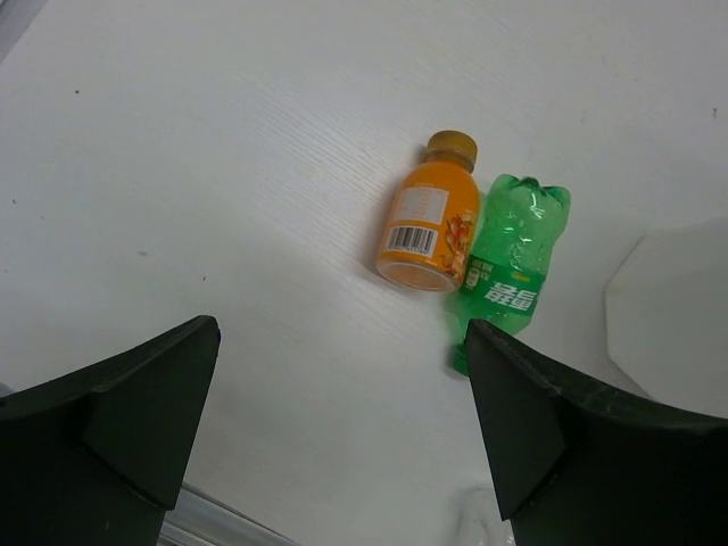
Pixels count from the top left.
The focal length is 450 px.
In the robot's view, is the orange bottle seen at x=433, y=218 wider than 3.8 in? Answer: no
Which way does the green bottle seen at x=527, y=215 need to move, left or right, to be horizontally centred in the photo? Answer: left
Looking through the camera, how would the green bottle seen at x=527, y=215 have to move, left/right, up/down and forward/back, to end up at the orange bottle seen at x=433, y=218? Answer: left 2.8 in / down 0.2 in / back 0.7 in
